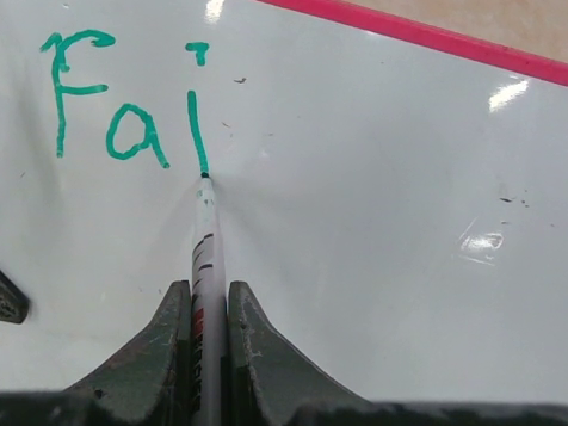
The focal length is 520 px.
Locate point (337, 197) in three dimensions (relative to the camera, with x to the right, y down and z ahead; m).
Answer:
(0.019, -0.006, 0.191)

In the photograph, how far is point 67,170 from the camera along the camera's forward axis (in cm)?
19.1

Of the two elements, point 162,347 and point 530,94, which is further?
point 530,94

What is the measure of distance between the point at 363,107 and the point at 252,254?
72 mm

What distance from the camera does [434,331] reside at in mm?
222

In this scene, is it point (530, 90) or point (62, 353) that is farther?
point (62, 353)

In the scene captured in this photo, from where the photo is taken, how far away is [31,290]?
22.3 cm

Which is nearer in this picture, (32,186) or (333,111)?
(333,111)

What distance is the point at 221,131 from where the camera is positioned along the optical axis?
180 millimetres

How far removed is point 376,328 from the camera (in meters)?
0.225

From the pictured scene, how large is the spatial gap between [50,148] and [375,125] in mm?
118

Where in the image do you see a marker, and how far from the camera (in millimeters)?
[205, 229], 180 millimeters

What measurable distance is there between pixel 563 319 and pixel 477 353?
0.036 metres

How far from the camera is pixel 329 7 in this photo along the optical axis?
15.9cm

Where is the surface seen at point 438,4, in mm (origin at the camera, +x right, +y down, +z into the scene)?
(124, -169, 433)

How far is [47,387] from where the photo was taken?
26.0 centimetres

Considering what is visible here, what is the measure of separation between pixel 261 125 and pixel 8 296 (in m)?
0.138

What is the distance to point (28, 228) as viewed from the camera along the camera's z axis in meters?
0.206
